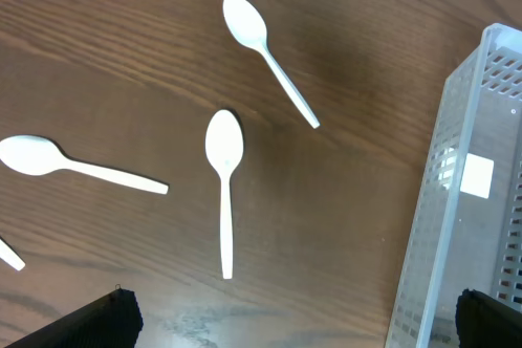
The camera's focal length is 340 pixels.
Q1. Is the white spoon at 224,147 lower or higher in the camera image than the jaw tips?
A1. higher

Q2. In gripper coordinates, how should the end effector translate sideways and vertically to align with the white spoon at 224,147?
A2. left 71 mm, down 43 mm

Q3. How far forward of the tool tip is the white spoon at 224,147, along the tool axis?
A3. approximately 262 mm

